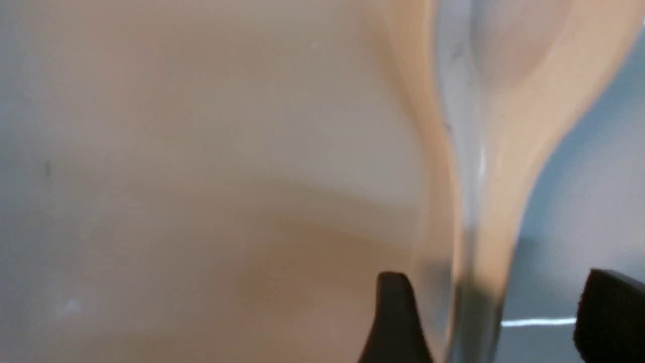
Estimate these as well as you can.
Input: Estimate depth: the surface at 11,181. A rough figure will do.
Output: 11 centimetres
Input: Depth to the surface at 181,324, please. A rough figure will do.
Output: 14 centimetres
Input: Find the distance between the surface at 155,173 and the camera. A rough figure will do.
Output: 12 centimetres
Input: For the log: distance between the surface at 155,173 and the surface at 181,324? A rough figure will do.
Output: 5 centimetres
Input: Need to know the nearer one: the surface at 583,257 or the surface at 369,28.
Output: the surface at 369,28
